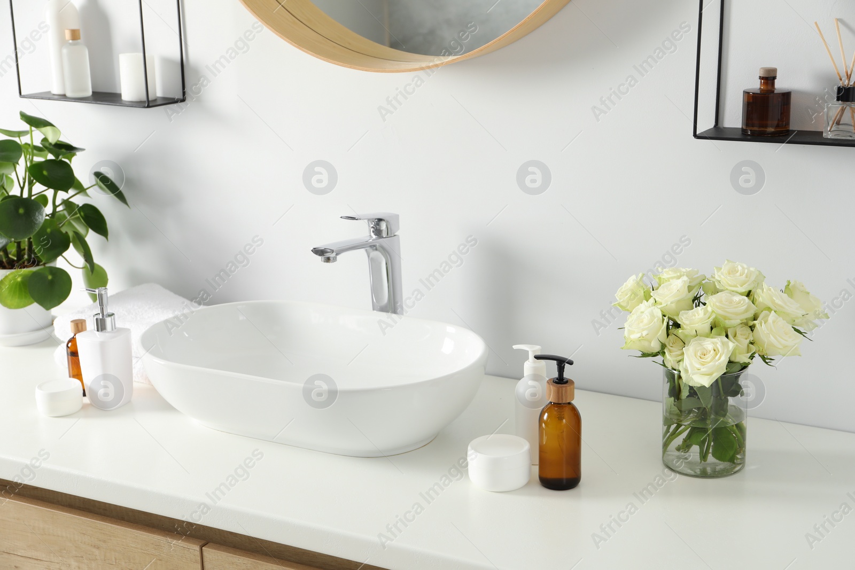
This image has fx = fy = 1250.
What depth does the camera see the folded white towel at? About 2.00 metres.
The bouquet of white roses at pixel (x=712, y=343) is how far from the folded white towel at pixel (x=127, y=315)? About 0.96 metres.
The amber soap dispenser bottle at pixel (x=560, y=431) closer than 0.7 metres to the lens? No.
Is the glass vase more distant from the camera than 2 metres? No.
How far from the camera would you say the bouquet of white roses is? About 1.51 metres.
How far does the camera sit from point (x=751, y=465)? About 1.63 metres.
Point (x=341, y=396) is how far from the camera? About 1.57 metres.
